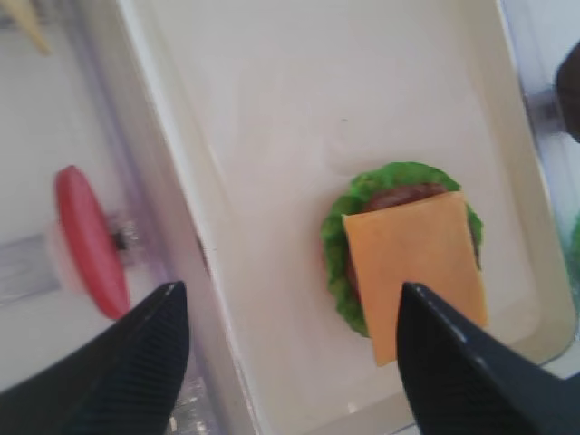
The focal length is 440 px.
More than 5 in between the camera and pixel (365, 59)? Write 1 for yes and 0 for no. 1
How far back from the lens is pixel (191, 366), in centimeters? Roughly 27.9 cm.
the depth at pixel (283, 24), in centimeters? Estimated at 29.7 cm.
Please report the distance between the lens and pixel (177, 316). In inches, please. Estimated at 4.2 in.
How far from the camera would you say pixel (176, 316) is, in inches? About 4.2 in from the camera.
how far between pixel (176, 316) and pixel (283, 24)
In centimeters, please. Roughly 24.0 cm in a straight line.
